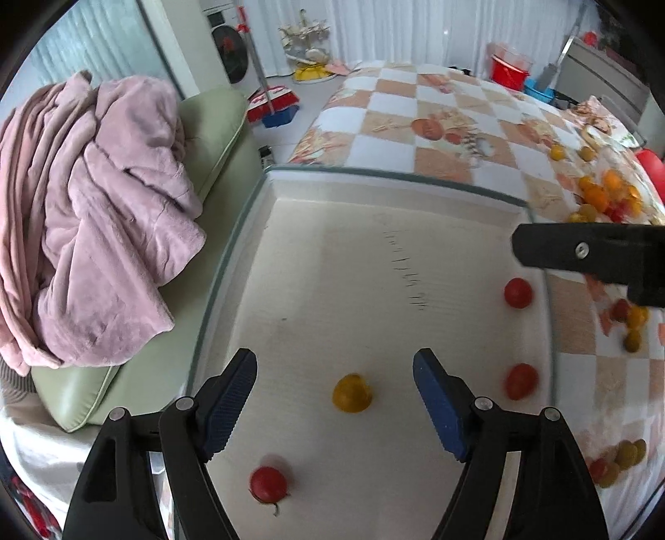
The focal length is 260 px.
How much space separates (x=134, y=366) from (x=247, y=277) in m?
0.477

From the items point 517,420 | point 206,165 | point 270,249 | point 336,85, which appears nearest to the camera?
point 517,420

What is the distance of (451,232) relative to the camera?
0.593 ft

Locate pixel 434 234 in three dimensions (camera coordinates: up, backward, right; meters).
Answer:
(0.037, -0.180, 0.075)

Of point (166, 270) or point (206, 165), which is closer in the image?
point (166, 270)

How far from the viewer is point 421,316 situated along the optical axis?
0.156m

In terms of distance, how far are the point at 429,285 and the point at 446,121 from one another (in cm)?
24.5

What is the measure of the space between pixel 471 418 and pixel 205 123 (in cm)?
72.5

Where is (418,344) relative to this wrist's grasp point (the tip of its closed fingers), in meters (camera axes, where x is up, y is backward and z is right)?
(-0.003, -0.018, 0.051)

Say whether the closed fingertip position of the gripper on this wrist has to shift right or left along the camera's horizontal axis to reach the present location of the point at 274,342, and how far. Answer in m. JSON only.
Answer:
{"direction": "left", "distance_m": 0.038}

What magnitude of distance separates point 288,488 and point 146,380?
21.30 inches

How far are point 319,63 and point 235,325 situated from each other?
7.323 feet

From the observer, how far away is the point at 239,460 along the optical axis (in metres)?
0.127

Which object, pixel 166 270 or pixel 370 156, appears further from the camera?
pixel 166 270

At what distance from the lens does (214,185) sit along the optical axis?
1.884 ft

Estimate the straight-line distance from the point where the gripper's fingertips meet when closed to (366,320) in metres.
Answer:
0.036

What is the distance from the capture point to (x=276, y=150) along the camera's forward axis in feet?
3.807

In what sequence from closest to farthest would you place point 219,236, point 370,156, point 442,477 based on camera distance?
point 442,477 < point 370,156 < point 219,236

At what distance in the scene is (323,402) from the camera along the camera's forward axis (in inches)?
5.50

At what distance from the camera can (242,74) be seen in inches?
52.00

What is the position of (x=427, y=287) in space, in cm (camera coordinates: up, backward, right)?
(-0.3, -16.3, 6.2)

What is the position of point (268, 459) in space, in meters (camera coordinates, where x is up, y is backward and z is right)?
(-0.107, -0.127, -0.041)

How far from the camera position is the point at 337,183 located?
18.3 centimetres

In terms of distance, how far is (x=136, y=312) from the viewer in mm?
340

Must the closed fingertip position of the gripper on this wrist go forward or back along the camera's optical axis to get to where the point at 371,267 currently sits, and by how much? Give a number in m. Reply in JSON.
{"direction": "forward", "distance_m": 0.043}

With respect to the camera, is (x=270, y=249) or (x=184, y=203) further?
(x=184, y=203)

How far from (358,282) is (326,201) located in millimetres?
77
